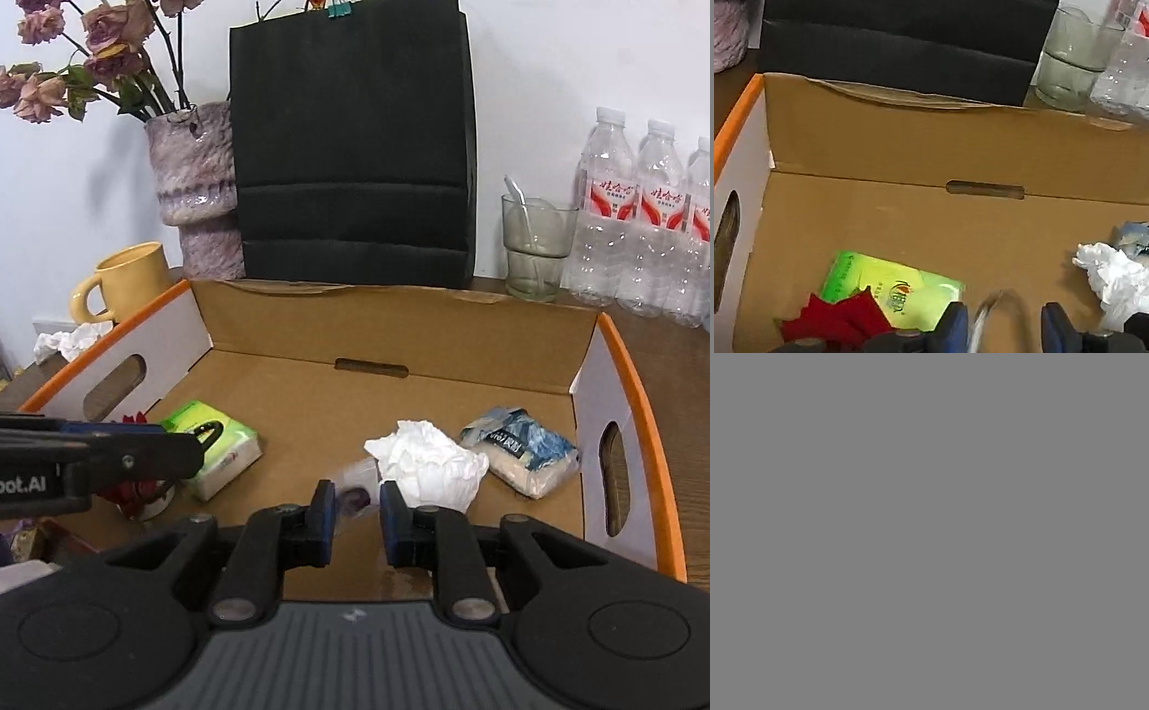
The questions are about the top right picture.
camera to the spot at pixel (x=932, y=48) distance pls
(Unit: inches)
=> The camera is 15.8 in from the spot at pixel (x=932, y=48).
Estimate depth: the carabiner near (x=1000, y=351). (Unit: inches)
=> 8.8 in from the camera.
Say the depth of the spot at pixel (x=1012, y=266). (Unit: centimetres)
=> Roughly 27.7 cm.
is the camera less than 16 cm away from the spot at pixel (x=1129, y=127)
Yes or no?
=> No
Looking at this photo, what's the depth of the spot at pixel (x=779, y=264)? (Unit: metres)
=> I'd say 0.243 m.
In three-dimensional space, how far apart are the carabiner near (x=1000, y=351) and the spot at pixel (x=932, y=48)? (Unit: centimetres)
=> 27.5 cm or so.
